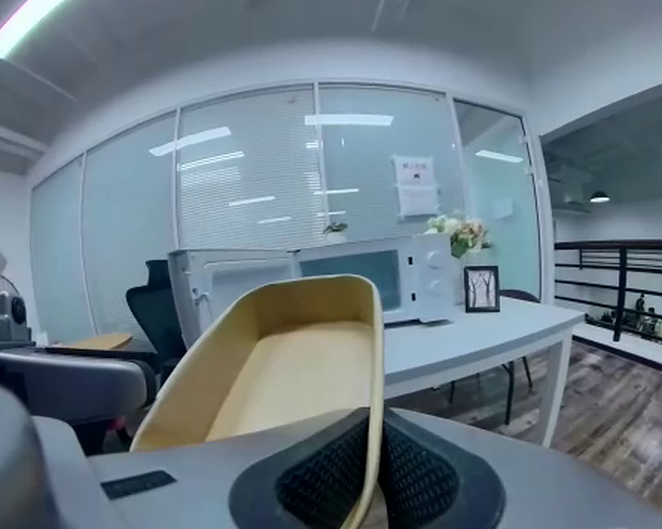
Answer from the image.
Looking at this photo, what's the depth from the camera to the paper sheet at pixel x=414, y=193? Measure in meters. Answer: Depth: 1.57m.
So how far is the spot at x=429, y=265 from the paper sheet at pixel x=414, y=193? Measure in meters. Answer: Somewhere around 1.20m.
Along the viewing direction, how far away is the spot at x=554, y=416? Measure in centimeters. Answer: About 40cm from the camera.
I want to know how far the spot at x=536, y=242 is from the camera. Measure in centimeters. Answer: Its depth is about 166cm.
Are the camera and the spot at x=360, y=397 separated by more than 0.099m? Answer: Yes
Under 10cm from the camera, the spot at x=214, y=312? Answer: No
